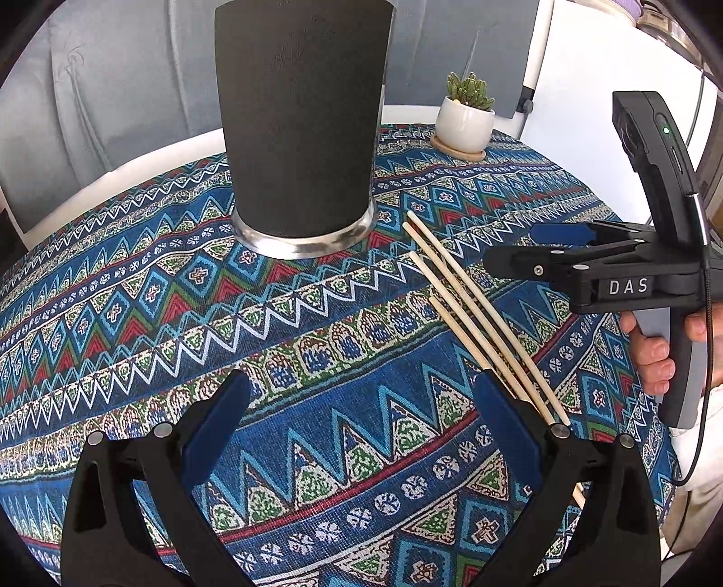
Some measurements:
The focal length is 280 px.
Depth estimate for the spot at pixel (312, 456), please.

0.107 m.

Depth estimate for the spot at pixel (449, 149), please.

0.315 m.

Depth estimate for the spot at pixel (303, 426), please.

0.116 m.

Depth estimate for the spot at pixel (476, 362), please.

0.143 m.

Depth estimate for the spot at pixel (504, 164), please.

0.336 m.

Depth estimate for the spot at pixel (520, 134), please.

0.643 m.

